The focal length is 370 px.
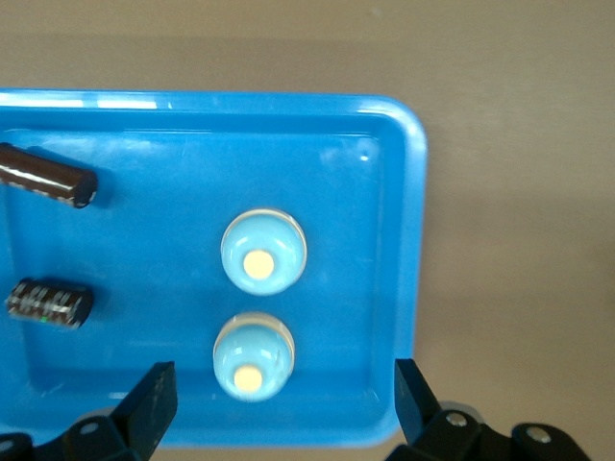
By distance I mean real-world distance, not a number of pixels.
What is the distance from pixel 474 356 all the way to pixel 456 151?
17.2cm

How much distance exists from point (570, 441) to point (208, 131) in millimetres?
259

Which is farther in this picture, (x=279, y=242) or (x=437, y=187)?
(x=437, y=187)

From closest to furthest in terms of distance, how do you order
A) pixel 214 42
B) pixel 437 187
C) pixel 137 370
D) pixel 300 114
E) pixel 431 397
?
pixel 431 397 < pixel 300 114 < pixel 214 42 < pixel 437 187 < pixel 137 370

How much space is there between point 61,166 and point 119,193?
0.042 meters

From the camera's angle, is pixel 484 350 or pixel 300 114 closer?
pixel 300 114

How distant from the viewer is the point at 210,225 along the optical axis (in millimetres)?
286

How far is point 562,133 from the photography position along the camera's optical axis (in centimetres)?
27.8

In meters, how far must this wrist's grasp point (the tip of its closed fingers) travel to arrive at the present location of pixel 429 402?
0.069

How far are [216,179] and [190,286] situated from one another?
0.290 feet

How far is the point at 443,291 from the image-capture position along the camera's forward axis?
0.300m

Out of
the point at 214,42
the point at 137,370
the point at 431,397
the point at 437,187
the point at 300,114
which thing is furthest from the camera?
the point at 137,370

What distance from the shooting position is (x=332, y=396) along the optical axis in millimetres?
311

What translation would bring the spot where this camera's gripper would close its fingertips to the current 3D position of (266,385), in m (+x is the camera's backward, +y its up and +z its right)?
(-0.105, -0.052, -0.020)

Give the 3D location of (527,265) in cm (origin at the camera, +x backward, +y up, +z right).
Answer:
(-29.7, -2.7, 17.5)

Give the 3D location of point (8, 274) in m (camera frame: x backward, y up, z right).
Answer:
(-0.282, -0.032, -0.231)

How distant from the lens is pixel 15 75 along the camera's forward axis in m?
0.265

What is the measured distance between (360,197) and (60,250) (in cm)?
23.7

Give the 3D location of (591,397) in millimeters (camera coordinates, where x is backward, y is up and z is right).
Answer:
(-320, -144, 245)

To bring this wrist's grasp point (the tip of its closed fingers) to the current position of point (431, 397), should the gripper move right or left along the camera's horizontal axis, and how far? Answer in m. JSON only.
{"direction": "right", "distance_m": 0.050}

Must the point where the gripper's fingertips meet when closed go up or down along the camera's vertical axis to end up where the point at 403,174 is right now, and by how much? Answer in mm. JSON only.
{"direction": "up", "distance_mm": 99}

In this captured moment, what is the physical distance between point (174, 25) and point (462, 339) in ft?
1.076

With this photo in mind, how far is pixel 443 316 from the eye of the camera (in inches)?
11.98

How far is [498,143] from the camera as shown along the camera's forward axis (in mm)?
279

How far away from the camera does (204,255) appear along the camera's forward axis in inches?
11.44

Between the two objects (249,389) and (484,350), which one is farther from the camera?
(484,350)

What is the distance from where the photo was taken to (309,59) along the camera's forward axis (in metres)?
0.266
